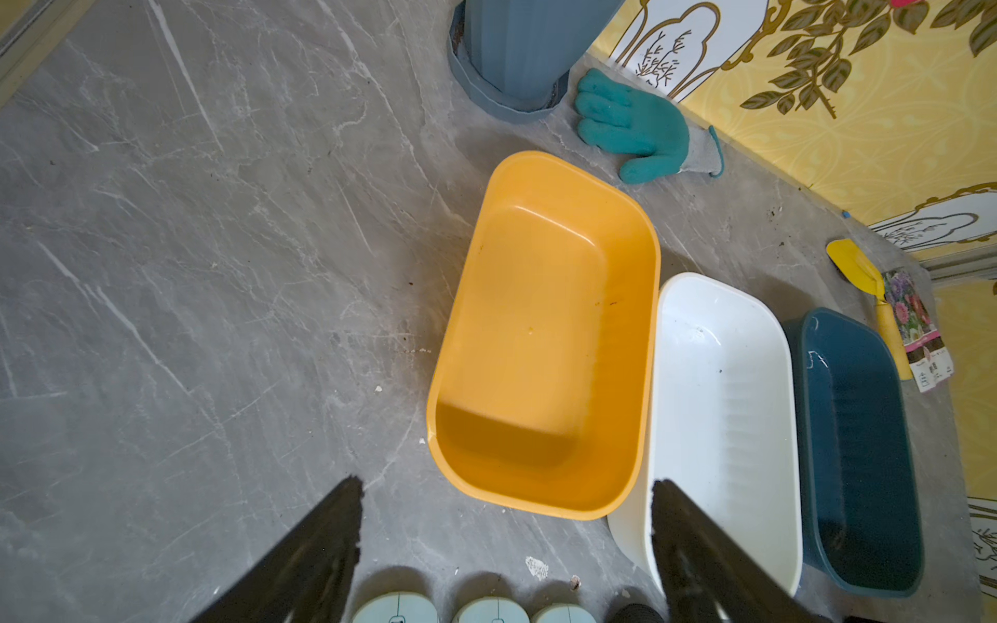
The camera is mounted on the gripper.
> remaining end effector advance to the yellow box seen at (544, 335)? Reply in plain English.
Close to 20.9 cm.
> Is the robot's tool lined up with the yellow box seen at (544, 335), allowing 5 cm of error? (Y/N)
N
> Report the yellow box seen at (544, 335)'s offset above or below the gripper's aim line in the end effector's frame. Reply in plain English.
Shift 8.0 cm down.
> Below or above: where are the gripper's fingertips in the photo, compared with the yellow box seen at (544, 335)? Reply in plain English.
In the photo, the gripper's fingertips are below the yellow box seen at (544, 335).
